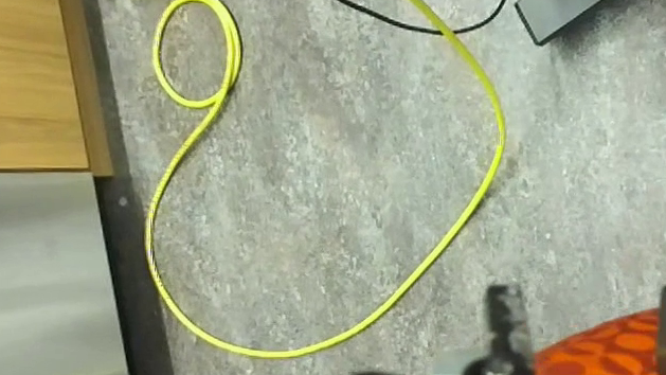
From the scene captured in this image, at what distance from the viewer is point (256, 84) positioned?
1451mm

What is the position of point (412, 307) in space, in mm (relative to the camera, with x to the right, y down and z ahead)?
(129, 195, 1245)

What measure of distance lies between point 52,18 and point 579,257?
1167 mm

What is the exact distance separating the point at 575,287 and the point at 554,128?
0.755ft

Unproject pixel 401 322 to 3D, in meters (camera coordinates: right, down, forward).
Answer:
(0.113, 0.221, 1.257)

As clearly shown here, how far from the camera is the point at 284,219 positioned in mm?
1414

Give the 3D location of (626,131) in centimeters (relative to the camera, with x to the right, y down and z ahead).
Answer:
(39.9, -7.7, 102.2)

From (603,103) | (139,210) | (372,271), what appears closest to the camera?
(603,103)

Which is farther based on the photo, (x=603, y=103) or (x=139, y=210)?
(x=139, y=210)

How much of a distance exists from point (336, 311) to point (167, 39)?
2.075 ft

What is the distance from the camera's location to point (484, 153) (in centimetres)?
116.4

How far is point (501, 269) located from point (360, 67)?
41.6 centimetres

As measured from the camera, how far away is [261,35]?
1.442 m

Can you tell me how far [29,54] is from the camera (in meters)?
1.606

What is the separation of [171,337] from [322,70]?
631mm

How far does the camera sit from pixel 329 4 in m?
1.349

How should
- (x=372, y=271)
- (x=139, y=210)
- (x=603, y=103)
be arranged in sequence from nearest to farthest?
(x=603, y=103) → (x=372, y=271) → (x=139, y=210)

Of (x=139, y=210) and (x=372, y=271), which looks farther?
(x=139, y=210)

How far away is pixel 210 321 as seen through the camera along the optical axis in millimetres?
1528

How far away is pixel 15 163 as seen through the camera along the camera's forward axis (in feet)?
4.935

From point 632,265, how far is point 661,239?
5.3 centimetres

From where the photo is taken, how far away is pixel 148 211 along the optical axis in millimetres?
1623

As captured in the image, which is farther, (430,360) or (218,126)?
(218,126)
